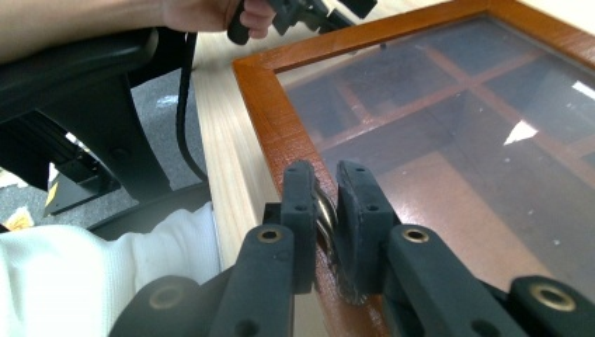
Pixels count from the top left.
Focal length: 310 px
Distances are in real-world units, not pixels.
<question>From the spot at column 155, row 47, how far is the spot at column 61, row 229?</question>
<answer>Around 20.6 cm.</answer>
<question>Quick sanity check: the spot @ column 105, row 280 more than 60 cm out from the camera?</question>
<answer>No.</answer>
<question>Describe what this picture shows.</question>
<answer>A black gripper holds a shiny metal piece on the edge of a reddish-brown wooden frame with a clear panel, on a pale wooden table, with a person's hand near the top and white fabric at the lower left.</answer>
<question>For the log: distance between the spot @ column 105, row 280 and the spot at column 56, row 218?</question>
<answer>Around 134.8 cm.</answer>
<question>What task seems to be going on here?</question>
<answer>Gripping a handle, perhaps to open a lid.</answer>
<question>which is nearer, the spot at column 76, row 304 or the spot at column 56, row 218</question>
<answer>The spot at column 76, row 304.</answer>
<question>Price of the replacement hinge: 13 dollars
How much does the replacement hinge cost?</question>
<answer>13 dollars.</answer>
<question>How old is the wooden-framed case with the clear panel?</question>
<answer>Can't tell from the photo.</answer>
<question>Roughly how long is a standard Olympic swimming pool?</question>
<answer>An Olympic swimming pool is 50 metres long.</answer>
